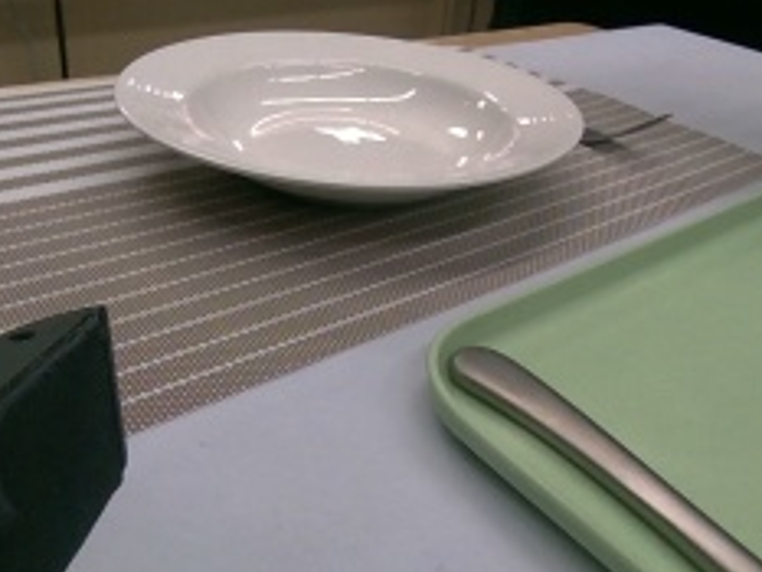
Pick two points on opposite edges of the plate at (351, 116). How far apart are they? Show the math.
True size ≈ 20.0 cm
Edge pixels: (129, 117), (580, 117)
Size in the image = 580 - 129 = 451 px
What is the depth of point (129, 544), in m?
0.162
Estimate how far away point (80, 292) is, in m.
0.240
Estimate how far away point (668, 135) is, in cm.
43.4
